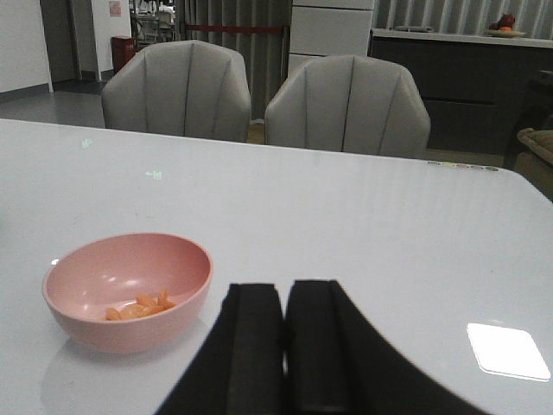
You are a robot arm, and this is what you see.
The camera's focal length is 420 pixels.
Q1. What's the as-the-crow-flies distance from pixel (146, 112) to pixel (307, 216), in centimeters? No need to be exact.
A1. Best guess: 95 cm.

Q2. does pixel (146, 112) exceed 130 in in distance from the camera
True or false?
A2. false

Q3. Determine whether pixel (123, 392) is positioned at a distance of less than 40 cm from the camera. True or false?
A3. true

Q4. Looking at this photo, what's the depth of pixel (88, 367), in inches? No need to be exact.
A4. Pixel (88, 367) sits about 13 in away.

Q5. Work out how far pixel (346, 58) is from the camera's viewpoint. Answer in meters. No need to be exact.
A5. 1.29 m.

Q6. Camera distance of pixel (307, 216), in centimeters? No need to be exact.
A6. 61 cm from the camera.

